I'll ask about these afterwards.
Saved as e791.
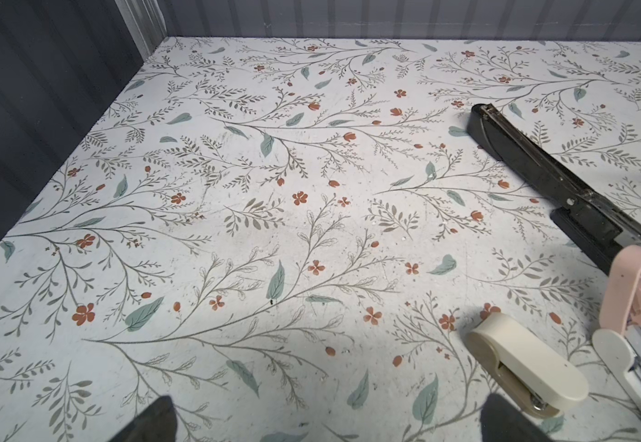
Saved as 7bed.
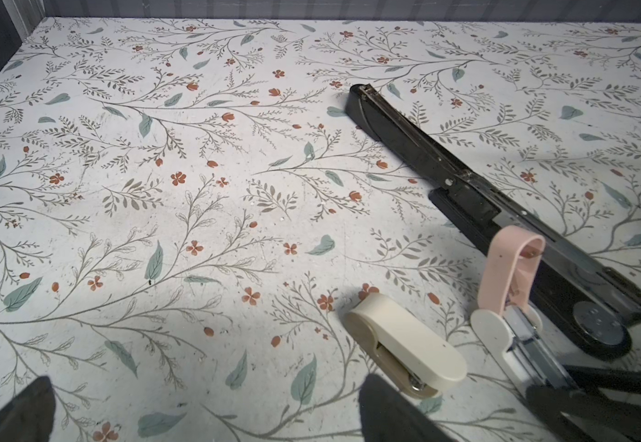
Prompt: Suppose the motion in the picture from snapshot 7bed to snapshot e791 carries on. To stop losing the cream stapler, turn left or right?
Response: right

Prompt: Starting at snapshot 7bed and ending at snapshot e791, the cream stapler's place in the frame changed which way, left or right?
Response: right

